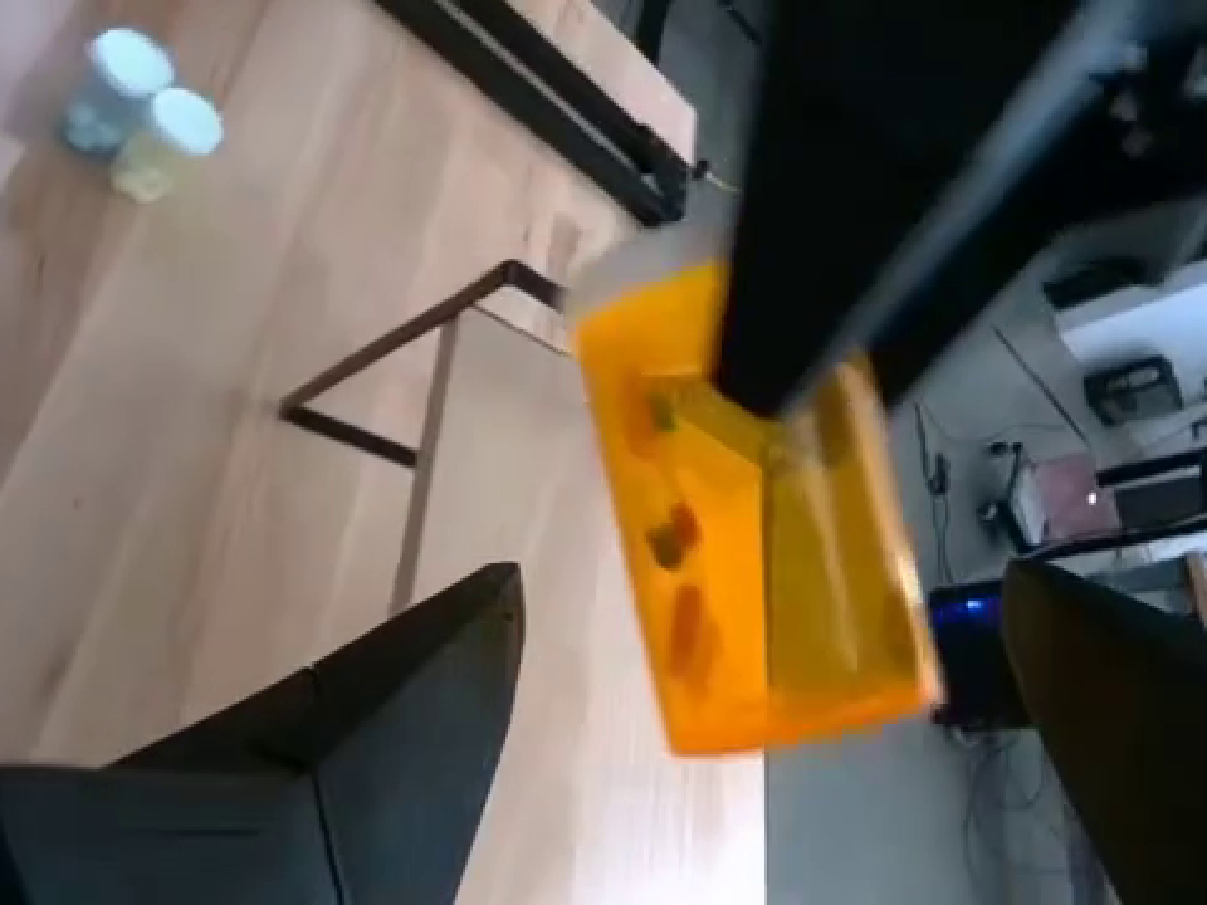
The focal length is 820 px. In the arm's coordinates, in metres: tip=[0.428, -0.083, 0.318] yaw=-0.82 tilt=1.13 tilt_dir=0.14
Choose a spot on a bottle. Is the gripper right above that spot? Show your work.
Bottle: at (758, 541)
Spot straight below the gripper: (703, 607)
Gap right in the image ≈ 0.003 m
Gap up in the image ≈ 0.009 m
Image right, in the arm's axes = (cos(yaw), sin(yaw)) = (cos(-0.82), sin(-0.82)) = (0.682, -0.731)
Image up, in the arm's axes = (-sin(yaw), cos(yaw)) = (0.731, 0.682)
Move = gap right × image right + gap up × image up = 0.003 × (0.682, -0.731) + 0.009 × (0.731, 0.682) = (0.009, 0.004) m
Goal = tip + move = (0.428, -0.083) + (0.009, 0.004) = (0.437, -0.079) m
Length of the move = √(0.009² + 0.004²) = 0.010 m
Lined up (within 0.02 m)? 0.010 < 0.02, so yes
